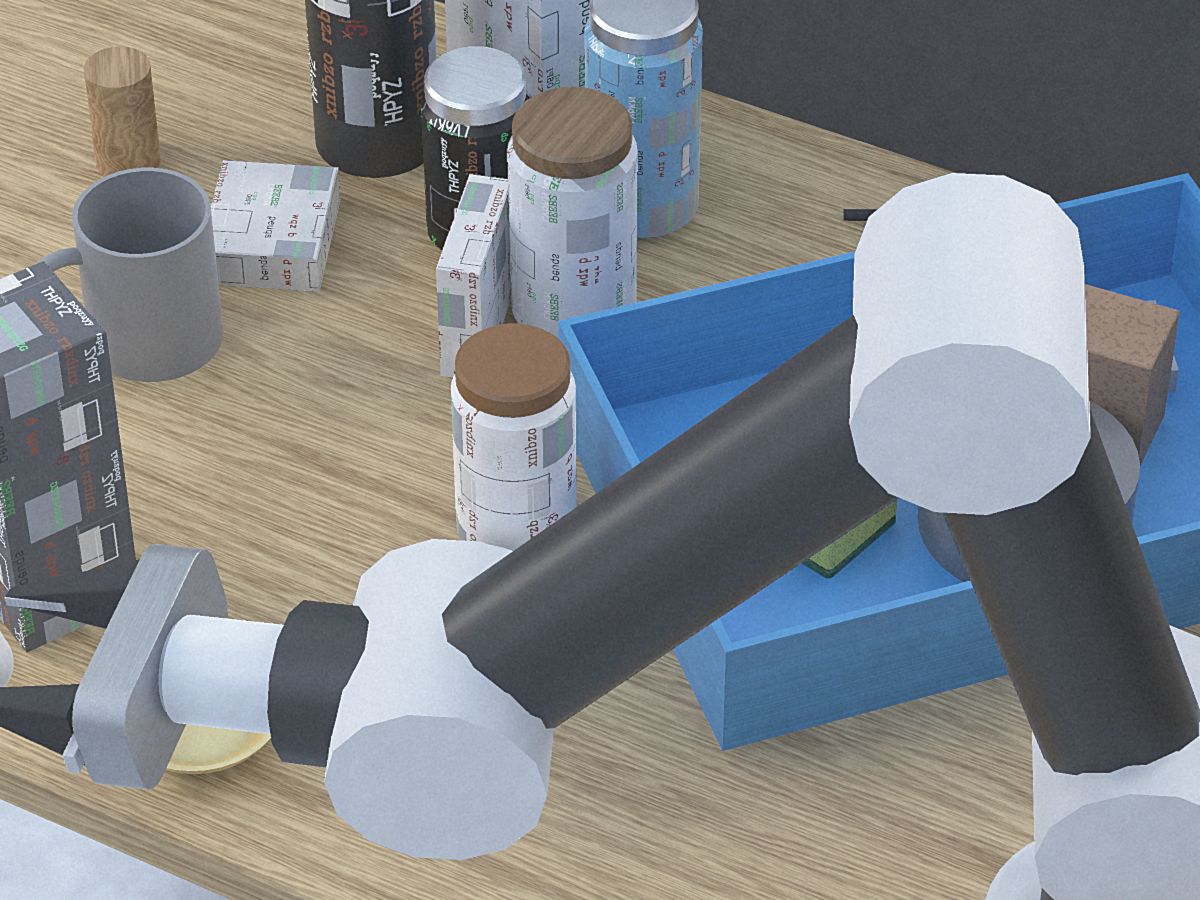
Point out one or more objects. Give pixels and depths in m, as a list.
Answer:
- box [274, 224]: 2.119 m
- jar [571, 206]: 2.002 m

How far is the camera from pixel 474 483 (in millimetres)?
1916

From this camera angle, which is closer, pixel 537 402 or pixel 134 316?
pixel 537 402

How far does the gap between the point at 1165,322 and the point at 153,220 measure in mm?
575

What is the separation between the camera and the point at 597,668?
60.54 inches

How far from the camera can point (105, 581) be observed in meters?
1.656

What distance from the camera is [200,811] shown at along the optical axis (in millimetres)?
1835

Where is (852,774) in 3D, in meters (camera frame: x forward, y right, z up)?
(1.852, 0.129, -0.165)

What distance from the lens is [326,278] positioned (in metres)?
2.125

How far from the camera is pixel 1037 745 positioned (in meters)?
1.668

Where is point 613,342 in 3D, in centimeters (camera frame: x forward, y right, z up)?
(200.5, 0.7, 5.9)

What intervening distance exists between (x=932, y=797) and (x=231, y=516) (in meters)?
0.421

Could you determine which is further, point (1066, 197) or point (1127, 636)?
point (1066, 197)

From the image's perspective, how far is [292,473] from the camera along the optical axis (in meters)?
2.009

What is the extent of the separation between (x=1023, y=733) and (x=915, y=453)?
1.461 feet

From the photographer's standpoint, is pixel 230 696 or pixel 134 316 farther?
pixel 134 316

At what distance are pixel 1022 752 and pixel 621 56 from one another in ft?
1.545

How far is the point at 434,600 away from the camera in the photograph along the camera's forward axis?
1571 millimetres
